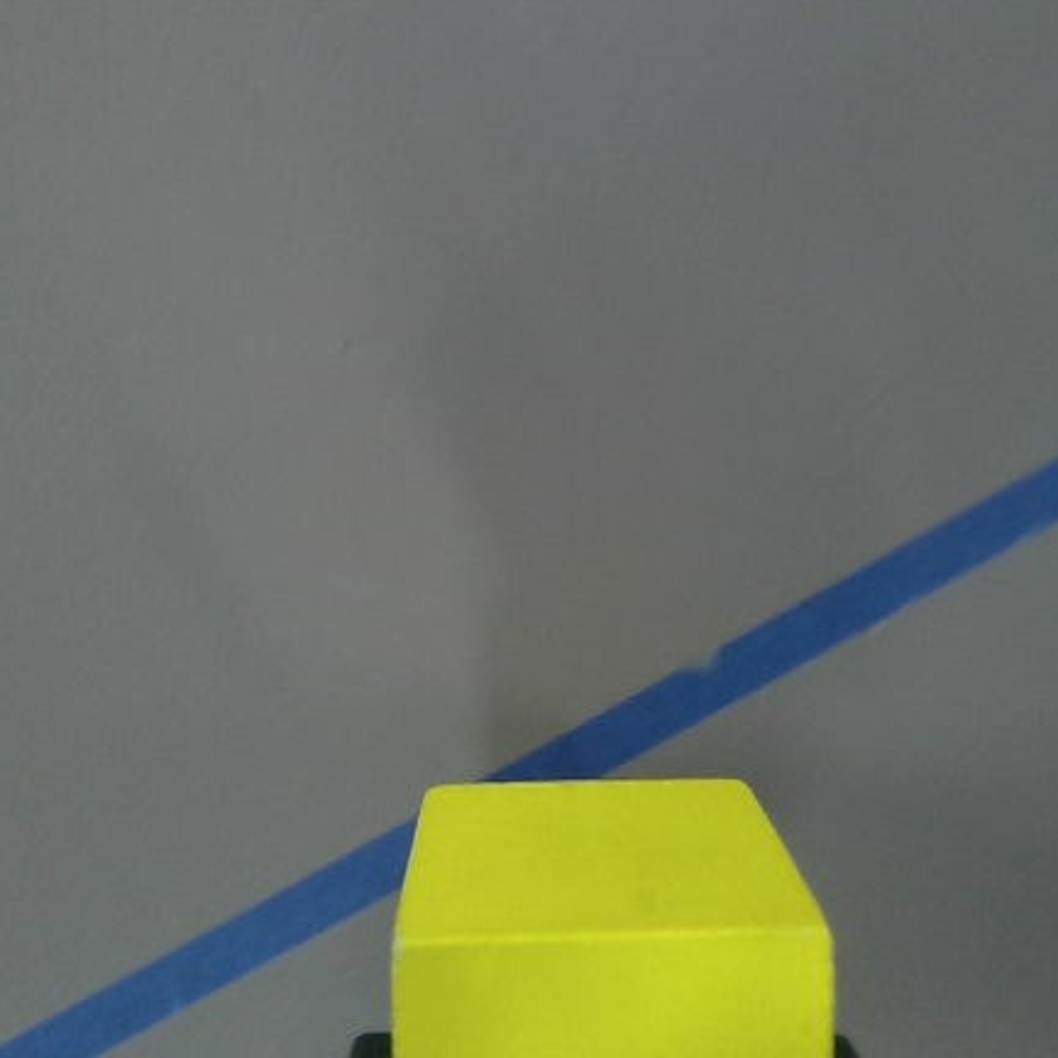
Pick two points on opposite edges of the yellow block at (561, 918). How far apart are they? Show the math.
True span: about 4.8 cm
Opposite edges: (399, 918), (822, 918)
Span in the image = 822 - 399 = 423 px
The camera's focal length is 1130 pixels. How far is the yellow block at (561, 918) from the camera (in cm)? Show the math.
Distance = focal length * true span / span in the image = 1130 * 4.8 / 423 = 12.8 cm
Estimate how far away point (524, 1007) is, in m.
0.12
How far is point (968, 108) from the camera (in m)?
0.18
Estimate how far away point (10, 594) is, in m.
0.18
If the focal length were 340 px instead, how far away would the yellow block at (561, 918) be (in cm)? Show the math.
Distance = focal length * true span / span in the image = 340 * 4.8 / 423 = 3.9 cm
